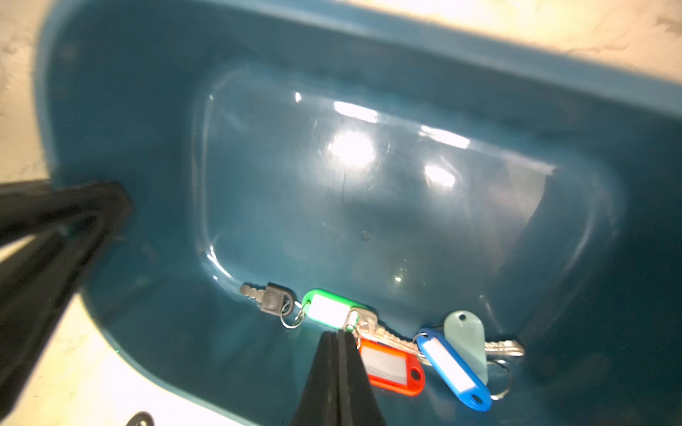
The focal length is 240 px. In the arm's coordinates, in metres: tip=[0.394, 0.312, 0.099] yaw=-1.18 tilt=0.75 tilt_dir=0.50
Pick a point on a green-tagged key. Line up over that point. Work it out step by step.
Green-tagged key: pixel (325, 306)
Where the gripper would land: (347, 323)
Offset right in the image ≈ -0.015 m
Offset up in the image ≈ 0.009 m
Image right, in the arm's axes = (cos(yaw), sin(yaw)) = (cos(-1.18), sin(-1.18)) = (0.381, -0.925)
Image up, in the arm's axes = (-sin(yaw), cos(yaw)) = (0.925, 0.381)
Move = offset right × image right + offset up × image up = -0.015 × (0.381, -0.925) + 0.009 × (0.925, 0.381) = (0.003, 0.017) m
Goal = tip + move = (0.394, 0.312) + (0.003, 0.017) = (0.397, 0.329) m
Length of the move = √(0.003² + 0.017²) = 0.017 m
Lined up before the move (within 0.02 m)? 0.017 < 0.02, so yes
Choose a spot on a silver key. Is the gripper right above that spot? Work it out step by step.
Silver key: pixel (275, 299)
Where the gripper would land: (347, 323)
Offset right in the image ≈ -0.049 m
Offset up in the image ≈ 0.013 m
Image right, in the arm's axes = (cos(yaw), sin(yaw)) = (cos(-1.18), sin(-1.18)) = (0.381, -0.925)
Image up, in the arm's axes = (-sin(yaw), cos(yaw)) = (0.925, 0.381)
Move = offset right × image right + offset up × image up = -0.049 × (0.381, -0.925) + 0.013 × (0.925, 0.381) = (-0.007, 0.050) m
Goal = tip + move = (0.394, 0.312) + (-0.007, 0.050) = (0.387, 0.362) m
Length of the move = √((-0.007)² + 0.050²) = 0.050 m
Lined up (within 0.02 m)? 0.050 ≥ 0.02, so no
